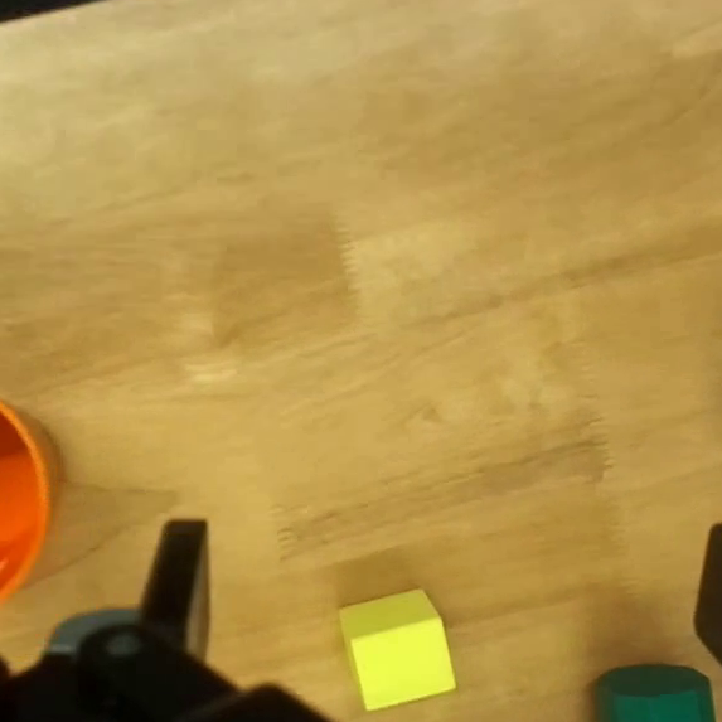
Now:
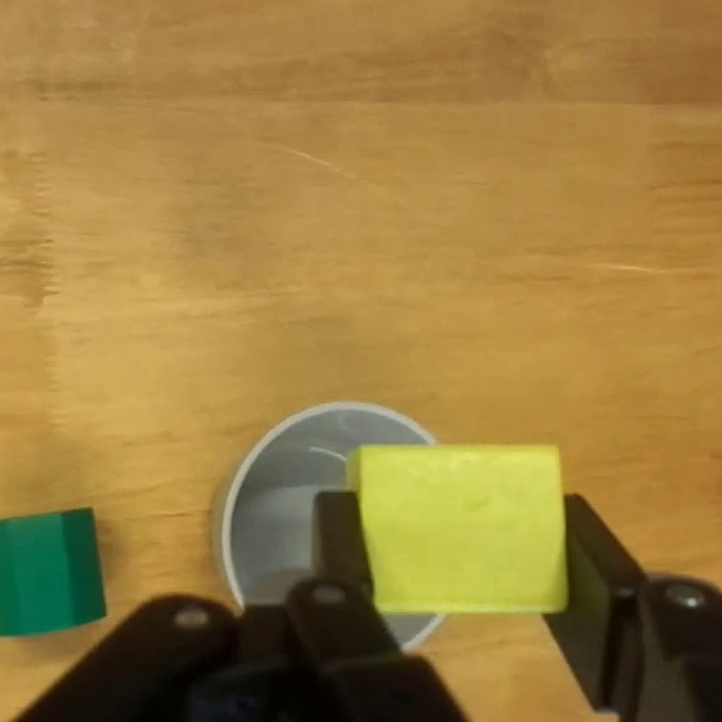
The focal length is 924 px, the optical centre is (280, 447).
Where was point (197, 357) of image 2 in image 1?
out of view
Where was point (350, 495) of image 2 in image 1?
moved
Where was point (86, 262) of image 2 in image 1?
[635, 432]
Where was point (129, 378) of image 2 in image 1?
[688, 532]
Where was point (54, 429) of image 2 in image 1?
[629, 590]
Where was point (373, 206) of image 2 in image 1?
out of view
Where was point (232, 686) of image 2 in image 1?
on the gripper
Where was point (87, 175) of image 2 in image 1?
[625, 349]
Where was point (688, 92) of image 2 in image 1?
out of view
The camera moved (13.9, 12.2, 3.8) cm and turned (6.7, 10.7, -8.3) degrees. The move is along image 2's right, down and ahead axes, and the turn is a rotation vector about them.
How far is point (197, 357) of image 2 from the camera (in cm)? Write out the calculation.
Same point in image 1: out of view, so can't triangulate
Estimated depth ≈ 35.2 cm
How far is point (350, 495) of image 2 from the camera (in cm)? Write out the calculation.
Same point in image 1: it moved, so can't triangulate
Estimated depth ≈ 16.1 cm
